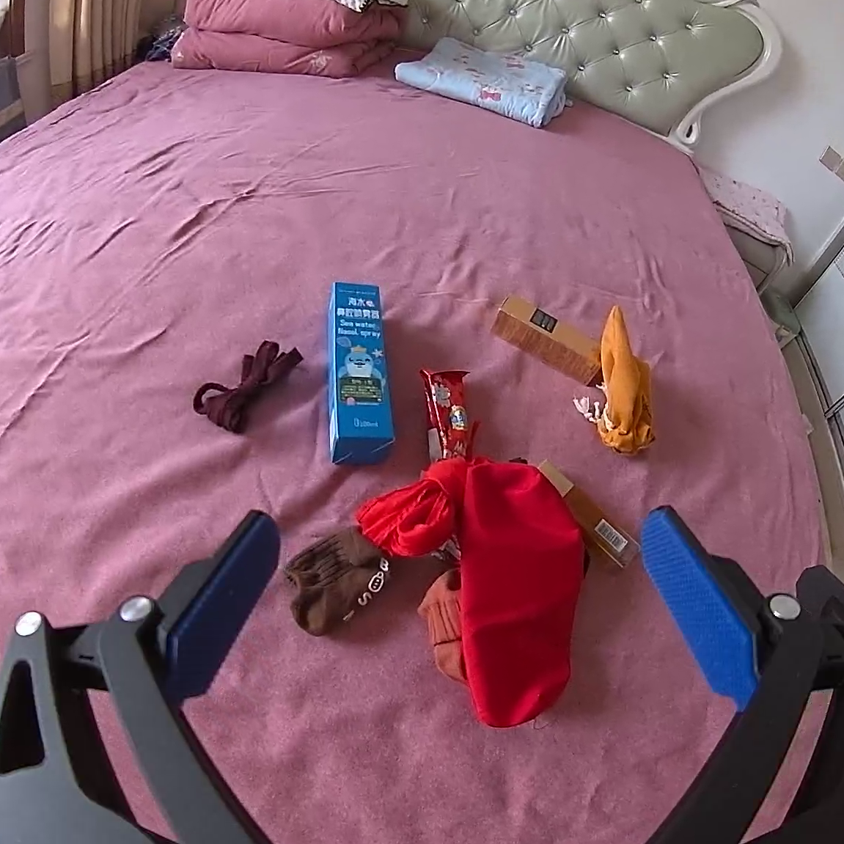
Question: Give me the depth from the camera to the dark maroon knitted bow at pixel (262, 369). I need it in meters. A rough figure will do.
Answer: 0.38 meters or so.

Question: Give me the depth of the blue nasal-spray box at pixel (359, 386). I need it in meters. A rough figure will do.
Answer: 0.37 meters or so.

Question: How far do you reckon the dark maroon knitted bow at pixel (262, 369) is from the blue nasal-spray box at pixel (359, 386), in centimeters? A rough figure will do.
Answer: Looks like 10 centimeters.

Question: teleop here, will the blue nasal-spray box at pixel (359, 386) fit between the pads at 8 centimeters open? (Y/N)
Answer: Y

